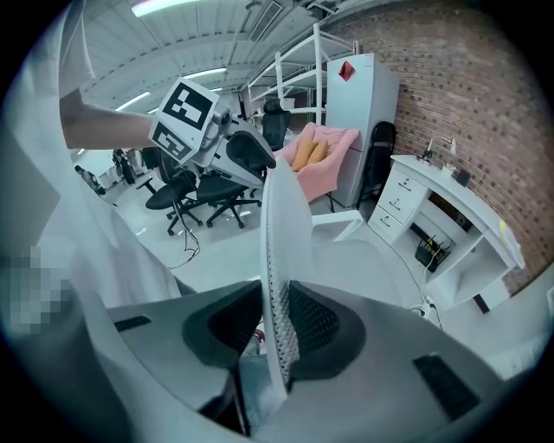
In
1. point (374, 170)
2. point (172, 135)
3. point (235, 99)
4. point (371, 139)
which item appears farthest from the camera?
point (235, 99)

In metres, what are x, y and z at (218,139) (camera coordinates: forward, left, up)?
(0.168, 0.088, 0.116)

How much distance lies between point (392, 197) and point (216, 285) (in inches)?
63.55

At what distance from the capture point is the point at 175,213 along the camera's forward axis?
1.488 metres

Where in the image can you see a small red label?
(347,70)

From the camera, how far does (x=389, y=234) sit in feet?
3.245

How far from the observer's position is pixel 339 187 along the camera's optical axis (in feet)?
4.503

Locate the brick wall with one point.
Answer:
(486, 95)

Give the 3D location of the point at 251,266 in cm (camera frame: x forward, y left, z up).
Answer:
(102.5, 21.5, -39.6)

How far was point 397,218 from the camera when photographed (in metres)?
0.886

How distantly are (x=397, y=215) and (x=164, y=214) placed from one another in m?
2.826

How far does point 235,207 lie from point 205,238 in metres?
0.532

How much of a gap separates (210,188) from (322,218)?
101.3cm

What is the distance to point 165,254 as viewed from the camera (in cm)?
111.9

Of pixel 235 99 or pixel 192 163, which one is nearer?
pixel 192 163

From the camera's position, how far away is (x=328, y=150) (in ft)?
3.540

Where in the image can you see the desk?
(459, 212)

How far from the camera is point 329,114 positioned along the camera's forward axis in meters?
1.094

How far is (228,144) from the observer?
182 mm

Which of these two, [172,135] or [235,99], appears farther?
[235,99]
